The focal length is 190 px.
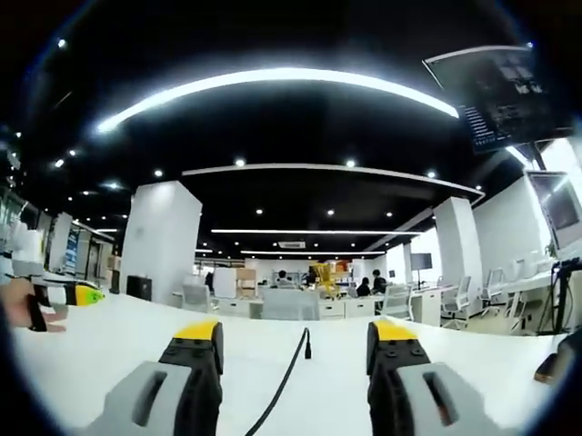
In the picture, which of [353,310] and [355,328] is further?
[353,310]

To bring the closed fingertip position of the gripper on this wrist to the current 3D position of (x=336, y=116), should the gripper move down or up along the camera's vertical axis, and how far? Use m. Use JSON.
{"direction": "up", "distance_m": 1.509}

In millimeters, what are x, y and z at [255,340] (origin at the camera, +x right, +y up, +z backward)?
(-127, -371, -572)

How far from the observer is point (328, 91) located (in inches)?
68.03

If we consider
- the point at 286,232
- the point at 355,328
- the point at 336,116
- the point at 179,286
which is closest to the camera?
the point at 355,328

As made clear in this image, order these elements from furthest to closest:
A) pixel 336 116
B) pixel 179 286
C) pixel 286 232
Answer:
1. pixel 286 232
2. pixel 179 286
3. pixel 336 116

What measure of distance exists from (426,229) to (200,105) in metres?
6.56

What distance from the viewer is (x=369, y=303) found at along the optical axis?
2.23 m

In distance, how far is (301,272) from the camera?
5.82 meters

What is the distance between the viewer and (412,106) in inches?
66.07

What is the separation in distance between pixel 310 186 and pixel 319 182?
0.748ft

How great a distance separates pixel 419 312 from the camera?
2153mm

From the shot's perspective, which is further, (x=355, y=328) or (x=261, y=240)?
(x=261, y=240)

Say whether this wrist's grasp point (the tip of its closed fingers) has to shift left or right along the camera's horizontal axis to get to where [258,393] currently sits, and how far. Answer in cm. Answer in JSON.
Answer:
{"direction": "left", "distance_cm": 6.8}

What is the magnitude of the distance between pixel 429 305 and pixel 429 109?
2699 mm

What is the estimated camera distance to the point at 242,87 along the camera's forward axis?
1.67 meters

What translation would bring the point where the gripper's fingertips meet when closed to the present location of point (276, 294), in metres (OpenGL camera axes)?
(-0.144, -0.460, -1.371)

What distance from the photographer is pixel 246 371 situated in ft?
1.04

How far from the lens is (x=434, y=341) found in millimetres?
378

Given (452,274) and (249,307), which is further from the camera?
(452,274)

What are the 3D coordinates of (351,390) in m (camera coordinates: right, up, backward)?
(0.099, -0.272, -0.234)

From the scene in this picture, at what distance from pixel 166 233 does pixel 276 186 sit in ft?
7.26

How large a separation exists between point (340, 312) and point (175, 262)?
2.63 m

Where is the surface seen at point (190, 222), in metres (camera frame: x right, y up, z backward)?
(-1.932, 0.157, -3.256)

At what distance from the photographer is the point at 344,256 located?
18.050 feet

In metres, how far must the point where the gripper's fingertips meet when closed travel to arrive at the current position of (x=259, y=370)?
0.33

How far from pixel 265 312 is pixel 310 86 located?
7.584ft
